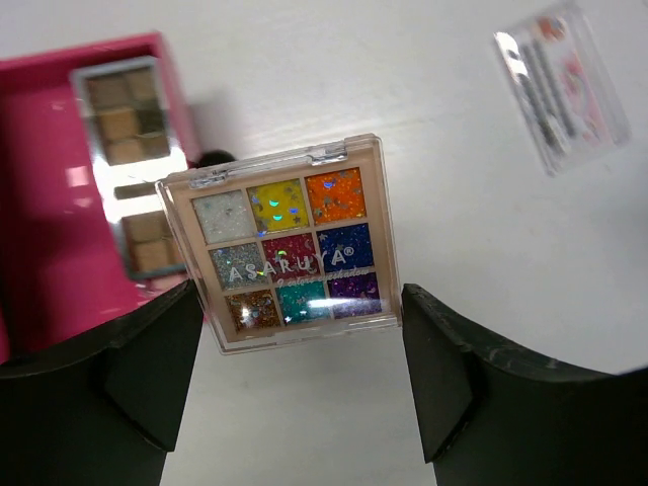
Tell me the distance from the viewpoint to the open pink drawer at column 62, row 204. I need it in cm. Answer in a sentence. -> Measured from the camera, the open pink drawer at column 62, row 204 is 25 cm away.
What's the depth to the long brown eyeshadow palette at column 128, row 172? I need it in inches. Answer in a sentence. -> From the lens, the long brown eyeshadow palette at column 128, row 172 is about 10 in away.
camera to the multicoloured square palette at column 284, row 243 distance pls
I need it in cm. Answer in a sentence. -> The multicoloured square palette at column 284, row 243 appears at a camera distance of 13 cm.
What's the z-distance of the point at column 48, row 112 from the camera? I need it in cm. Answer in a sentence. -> The estimated depth of the point at column 48, row 112 from the camera is 25 cm.
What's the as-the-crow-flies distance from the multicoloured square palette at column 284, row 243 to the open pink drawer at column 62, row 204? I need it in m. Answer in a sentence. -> The real-world distance between the multicoloured square palette at column 284, row 243 and the open pink drawer at column 62, row 204 is approximately 0.19 m.
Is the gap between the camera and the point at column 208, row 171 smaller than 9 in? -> Yep.
